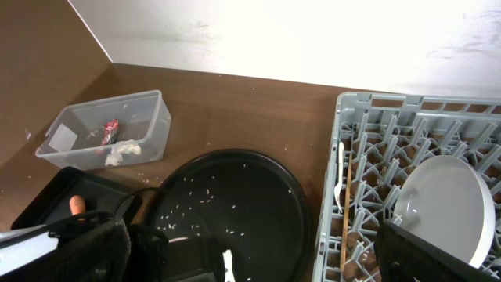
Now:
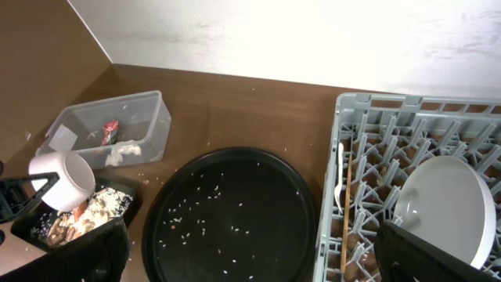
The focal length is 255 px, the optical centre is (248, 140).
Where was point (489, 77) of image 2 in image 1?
[490, 76]
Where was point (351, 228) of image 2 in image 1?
[350, 227]
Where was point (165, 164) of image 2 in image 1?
[165, 163]
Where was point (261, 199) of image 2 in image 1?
[261, 198]
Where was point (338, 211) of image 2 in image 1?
[338, 210]
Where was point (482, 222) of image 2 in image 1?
[481, 221]
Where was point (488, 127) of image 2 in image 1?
[489, 127]
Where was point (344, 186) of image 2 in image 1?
[344, 185]
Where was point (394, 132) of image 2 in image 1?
[394, 132]
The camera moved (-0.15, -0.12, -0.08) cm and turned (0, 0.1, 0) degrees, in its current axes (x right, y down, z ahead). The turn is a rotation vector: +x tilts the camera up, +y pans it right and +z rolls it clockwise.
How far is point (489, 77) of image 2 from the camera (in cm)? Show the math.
Same point in image 1: (490, 76)
Lens distortion: small
With the camera's turn undone = (490, 76) rotated by (0, -0.1, 0) degrees = (489, 76)
Disparity in y = 76 - 77 = -1 px, too small to triangulate
Depth by eye ≈ 55.6 cm
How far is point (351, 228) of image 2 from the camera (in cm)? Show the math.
Same point in image 1: (350, 227)
Lens distortion: small
With the camera's turn undone = (350, 227) rotated by (0, -0.1, 0) degrees = (349, 227)
Disparity in x = 349 - 351 = -2 px, too small to triangulate
Depth by eye ≈ 46.8 cm
